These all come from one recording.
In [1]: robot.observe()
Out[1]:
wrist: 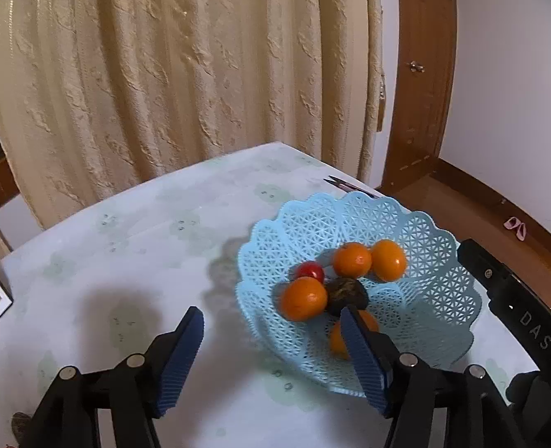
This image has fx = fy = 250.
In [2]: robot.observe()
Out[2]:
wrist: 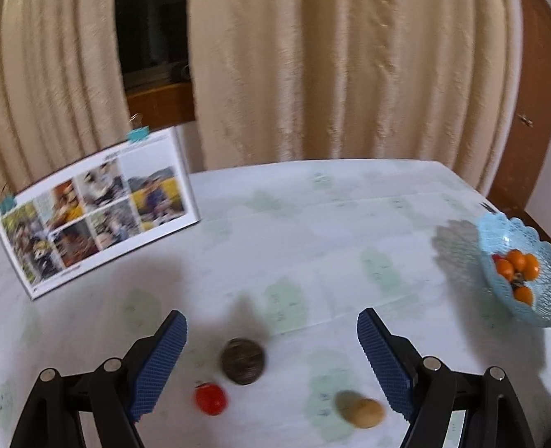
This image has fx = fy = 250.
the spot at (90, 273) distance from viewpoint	10.8 inches
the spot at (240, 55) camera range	19.8 inches
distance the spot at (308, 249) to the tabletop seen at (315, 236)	1.1 inches
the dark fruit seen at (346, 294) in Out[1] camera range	8.0 inches
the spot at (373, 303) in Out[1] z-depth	8.7 inches
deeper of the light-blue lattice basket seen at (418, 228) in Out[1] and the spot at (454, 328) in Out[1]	the light-blue lattice basket seen at (418, 228) in Out[1]
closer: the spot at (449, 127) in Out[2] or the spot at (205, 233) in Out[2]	the spot at (205, 233) in Out[2]
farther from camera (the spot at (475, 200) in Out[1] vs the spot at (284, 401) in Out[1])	the spot at (475, 200) in Out[1]
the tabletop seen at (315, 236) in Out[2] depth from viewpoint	13.0 inches
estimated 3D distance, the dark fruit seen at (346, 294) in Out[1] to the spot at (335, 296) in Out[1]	0.4 inches
